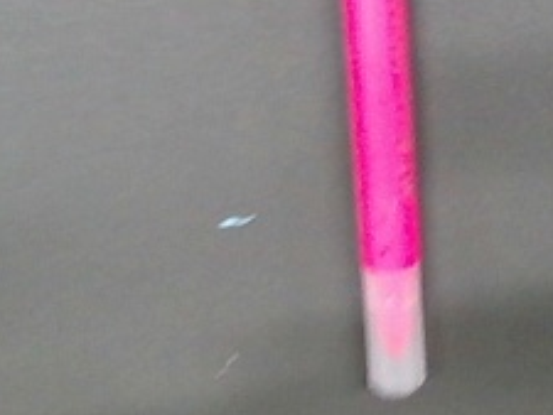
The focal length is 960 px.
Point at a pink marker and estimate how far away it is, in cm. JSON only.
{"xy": [382, 138], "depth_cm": 24.8}
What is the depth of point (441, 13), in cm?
25.0
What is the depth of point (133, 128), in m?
0.256
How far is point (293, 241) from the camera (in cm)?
26.4
